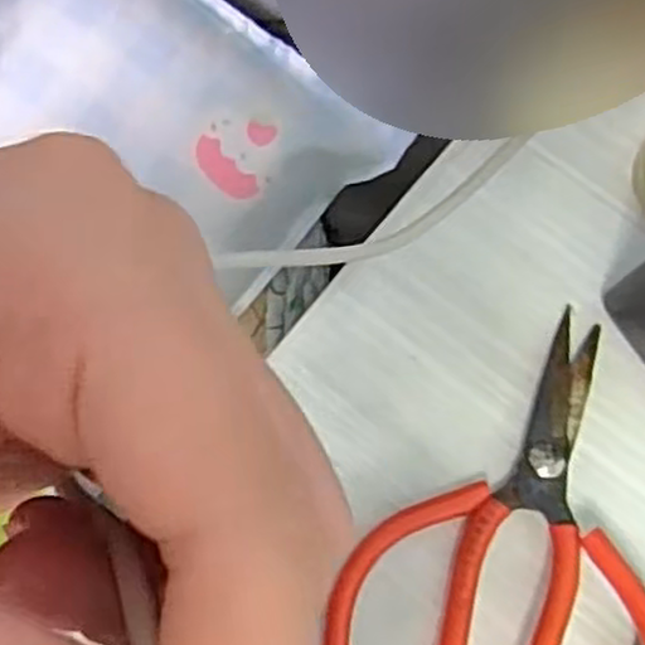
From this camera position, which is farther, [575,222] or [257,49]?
[257,49]

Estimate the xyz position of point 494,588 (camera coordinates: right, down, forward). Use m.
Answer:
(0.058, 0.090, 0.320)

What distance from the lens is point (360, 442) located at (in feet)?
1.08

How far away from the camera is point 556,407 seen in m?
0.34

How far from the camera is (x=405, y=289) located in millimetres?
348

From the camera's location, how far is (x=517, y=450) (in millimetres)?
335

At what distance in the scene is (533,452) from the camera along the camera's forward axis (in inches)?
12.96

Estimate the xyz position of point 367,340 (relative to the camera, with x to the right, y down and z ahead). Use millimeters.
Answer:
(16, 6, 341)

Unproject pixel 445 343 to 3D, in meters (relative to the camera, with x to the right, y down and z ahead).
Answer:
(0.046, 0.007, 0.346)

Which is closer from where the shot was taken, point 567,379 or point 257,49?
point 567,379

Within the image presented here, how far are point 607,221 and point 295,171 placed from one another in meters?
0.13

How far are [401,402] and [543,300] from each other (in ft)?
0.23

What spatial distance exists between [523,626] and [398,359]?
100 mm

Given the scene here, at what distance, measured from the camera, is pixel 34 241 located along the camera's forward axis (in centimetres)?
9.5

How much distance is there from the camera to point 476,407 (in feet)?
1.12

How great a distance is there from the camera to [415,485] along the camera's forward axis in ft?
1.07

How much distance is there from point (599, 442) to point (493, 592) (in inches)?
2.64

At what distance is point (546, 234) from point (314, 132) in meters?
0.10

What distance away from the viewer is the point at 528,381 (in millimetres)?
345

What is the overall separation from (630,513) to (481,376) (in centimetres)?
6.9
